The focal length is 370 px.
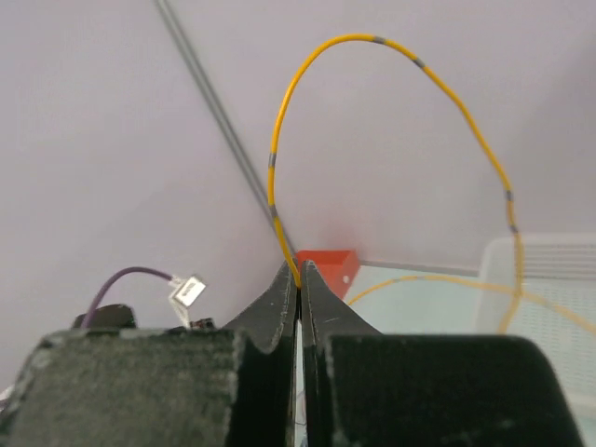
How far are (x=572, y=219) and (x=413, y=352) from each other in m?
0.810

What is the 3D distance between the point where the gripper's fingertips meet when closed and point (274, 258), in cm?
105.7

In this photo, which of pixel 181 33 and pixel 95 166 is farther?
pixel 181 33

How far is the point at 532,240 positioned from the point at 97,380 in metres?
0.847

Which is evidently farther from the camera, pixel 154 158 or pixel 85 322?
pixel 154 158

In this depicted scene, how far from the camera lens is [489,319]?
0.658 meters

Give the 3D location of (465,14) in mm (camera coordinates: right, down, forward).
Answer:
(260, -338, 575)

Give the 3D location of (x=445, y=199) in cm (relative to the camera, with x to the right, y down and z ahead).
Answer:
(31.4, -5.7, 79.6)

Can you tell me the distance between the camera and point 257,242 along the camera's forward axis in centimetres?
114.6

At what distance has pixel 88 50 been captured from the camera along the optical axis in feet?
2.557

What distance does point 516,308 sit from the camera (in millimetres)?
722

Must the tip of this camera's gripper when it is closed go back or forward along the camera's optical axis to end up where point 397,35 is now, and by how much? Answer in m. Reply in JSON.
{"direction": "forward", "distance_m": 0.501}

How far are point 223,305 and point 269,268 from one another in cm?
20.1

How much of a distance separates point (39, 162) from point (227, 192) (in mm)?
458

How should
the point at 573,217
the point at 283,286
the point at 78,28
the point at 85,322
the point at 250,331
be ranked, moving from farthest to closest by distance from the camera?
the point at 78,28
the point at 573,217
the point at 85,322
the point at 283,286
the point at 250,331

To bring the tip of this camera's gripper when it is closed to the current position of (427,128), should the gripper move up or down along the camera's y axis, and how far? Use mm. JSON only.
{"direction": "up", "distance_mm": 211}

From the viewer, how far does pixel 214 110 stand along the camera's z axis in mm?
1010

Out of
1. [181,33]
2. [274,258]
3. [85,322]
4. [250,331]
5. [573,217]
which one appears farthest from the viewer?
[274,258]

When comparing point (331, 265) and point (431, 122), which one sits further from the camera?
point (331, 265)

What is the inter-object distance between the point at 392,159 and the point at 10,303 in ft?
2.700

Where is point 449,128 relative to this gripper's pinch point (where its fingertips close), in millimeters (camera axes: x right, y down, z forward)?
(284, -205, 547)

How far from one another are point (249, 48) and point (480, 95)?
520 millimetres

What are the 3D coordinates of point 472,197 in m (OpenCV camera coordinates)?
(0.357, -0.059, 0.759)

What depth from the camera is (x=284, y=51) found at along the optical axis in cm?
79.7

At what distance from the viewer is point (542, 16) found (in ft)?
1.729

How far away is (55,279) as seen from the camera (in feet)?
2.435

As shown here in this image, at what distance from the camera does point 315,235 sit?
1.127 m
